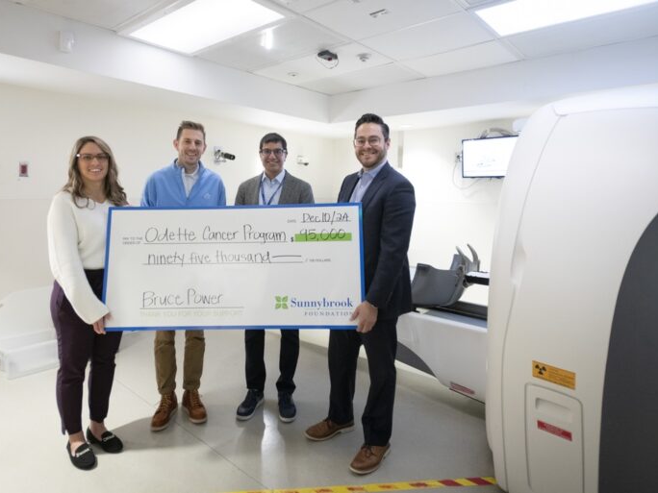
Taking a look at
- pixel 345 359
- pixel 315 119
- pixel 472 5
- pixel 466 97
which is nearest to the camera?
pixel 345 359

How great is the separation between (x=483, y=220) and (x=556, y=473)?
404cm

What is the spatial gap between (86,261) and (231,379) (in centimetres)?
153

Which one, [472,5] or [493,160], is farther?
[493,160]

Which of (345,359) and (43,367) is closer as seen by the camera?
(345,359)

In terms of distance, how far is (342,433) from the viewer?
2289 millimetres

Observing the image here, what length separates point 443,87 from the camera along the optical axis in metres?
4.39

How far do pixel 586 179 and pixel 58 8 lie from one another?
3.34 metres

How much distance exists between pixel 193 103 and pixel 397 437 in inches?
138

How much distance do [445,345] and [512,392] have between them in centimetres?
78

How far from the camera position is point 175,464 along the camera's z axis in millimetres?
1992

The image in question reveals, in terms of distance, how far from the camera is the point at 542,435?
151 cm

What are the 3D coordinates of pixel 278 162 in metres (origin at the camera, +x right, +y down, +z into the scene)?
(-0.29, -0.47, 2.32)

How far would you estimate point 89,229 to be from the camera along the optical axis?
1.82 m

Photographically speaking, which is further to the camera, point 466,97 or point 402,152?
point 402,152

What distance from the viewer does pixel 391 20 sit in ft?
10.1

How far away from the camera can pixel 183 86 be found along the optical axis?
3.70 metres

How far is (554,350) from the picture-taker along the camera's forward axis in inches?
56.7

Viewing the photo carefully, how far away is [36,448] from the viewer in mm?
2085

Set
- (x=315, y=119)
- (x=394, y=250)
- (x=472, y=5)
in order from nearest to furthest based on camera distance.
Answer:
(x=394, y=250) < (x=472, y=5) < (x=315, y=119)

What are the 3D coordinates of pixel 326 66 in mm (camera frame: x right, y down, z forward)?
(-27, -1775, 4083)

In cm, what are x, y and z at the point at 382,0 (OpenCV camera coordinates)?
(35, -163, 276)

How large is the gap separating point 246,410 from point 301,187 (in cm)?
134
